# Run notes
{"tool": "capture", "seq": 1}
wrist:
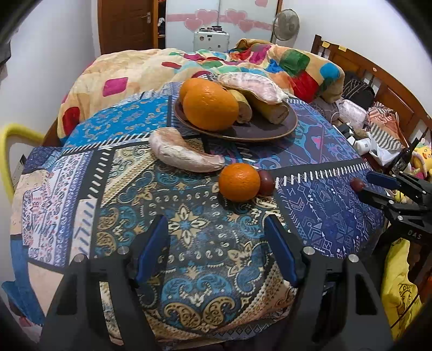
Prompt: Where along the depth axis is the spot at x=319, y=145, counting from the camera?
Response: 22.7 centimeters.

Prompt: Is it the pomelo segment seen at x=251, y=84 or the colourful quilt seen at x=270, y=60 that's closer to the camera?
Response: The pomelo segment.

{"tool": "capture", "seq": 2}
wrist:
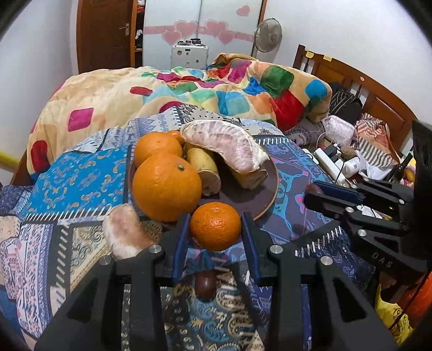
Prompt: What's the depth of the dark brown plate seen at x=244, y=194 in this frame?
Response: 20.6 centimeters.

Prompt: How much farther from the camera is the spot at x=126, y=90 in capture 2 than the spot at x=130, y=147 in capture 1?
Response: 27.0 centimeters.

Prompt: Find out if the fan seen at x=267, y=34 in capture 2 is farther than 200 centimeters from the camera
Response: No.

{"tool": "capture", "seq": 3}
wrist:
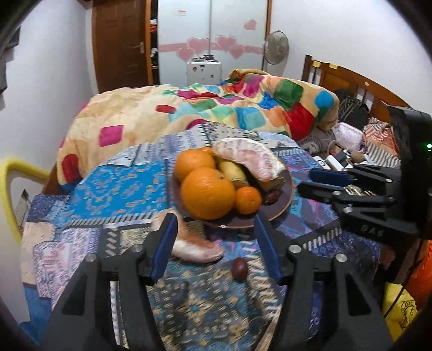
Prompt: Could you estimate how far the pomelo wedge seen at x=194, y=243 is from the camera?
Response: 17.7 centimeters.

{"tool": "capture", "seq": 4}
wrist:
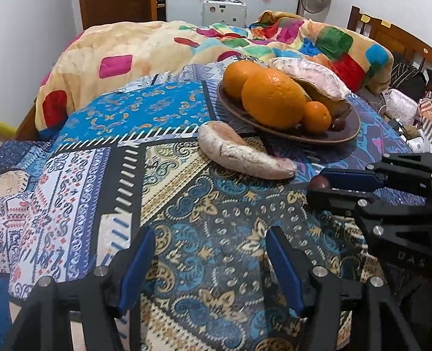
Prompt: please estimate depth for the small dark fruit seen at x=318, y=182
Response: 15.6 centimeters.

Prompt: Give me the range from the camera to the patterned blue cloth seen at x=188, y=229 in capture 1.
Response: 13.2 centimeters.

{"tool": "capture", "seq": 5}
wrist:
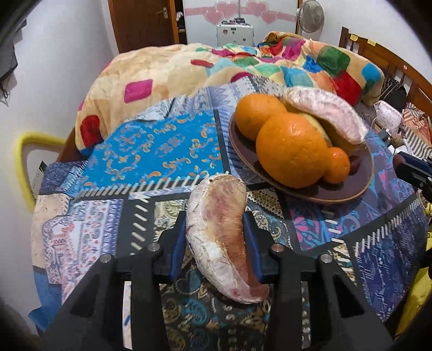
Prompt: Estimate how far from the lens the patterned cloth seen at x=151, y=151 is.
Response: 19.8 centimeters.

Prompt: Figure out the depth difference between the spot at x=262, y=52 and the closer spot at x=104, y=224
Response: 62.2 centimeters.

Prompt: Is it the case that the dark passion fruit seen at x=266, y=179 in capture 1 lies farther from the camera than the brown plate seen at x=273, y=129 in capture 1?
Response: No.

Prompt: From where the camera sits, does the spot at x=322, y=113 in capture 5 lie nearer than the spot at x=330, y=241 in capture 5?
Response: No.

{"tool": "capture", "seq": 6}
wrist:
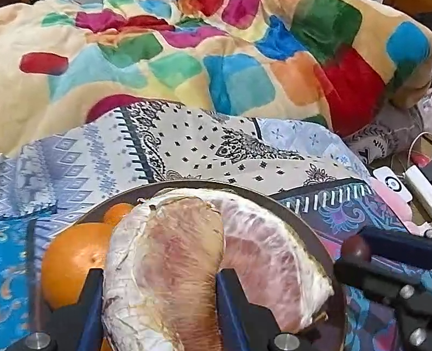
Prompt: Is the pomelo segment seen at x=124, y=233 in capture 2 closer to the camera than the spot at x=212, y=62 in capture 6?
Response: Yes.

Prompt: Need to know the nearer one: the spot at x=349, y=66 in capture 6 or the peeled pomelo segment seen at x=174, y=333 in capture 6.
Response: The peeled pomelo segment seen at x=174, y=333 in capture 6.

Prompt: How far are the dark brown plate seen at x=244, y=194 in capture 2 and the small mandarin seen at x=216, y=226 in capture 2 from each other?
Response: 10.8 centimeters.

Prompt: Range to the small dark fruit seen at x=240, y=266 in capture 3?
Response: 15.7 centimeters.

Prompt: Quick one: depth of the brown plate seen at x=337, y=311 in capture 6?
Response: 19.0 centimeters.

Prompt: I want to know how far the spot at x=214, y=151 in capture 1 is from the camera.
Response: 19.7 centimeters.

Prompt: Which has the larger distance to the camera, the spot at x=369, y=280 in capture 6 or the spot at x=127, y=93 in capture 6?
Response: The spot at x=127, y=93 in capture 6.

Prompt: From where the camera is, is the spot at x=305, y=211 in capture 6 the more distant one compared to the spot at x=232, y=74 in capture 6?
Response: No.

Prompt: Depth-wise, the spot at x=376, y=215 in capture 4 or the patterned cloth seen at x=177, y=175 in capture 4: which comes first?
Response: The spot at x=376, y=215 in capture 4.

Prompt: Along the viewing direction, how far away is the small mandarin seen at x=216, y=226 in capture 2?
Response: 10.4 centimeters.

